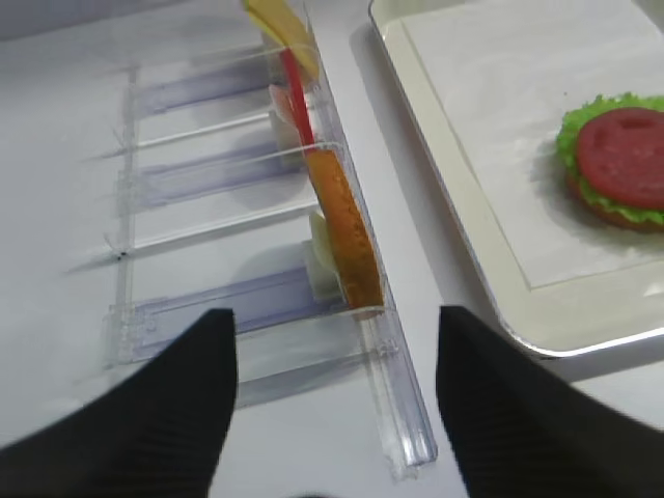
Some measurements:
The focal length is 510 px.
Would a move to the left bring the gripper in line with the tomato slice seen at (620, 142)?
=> no
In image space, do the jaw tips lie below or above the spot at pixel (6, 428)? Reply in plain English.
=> The jaw tips appear above the spot at pixel (6, 428) in the camera image.
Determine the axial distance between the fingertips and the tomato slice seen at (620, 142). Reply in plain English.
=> 23.0 cm.
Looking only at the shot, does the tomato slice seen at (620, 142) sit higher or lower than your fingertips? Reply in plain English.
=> The tomato slice seen at (620, 142) is higher in the shot.
